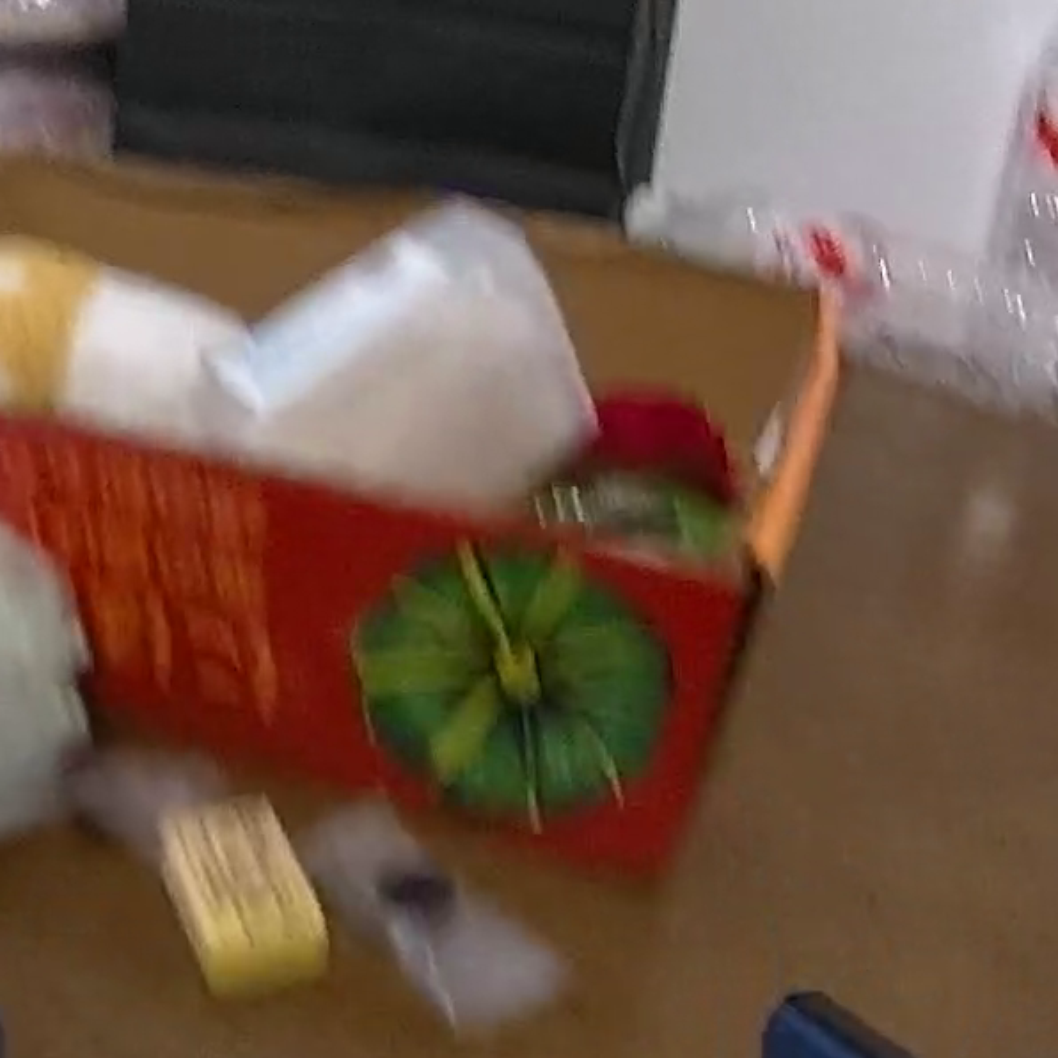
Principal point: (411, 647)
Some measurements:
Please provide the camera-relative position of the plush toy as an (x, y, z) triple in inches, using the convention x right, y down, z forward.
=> -4.2, -4.2, 14.3
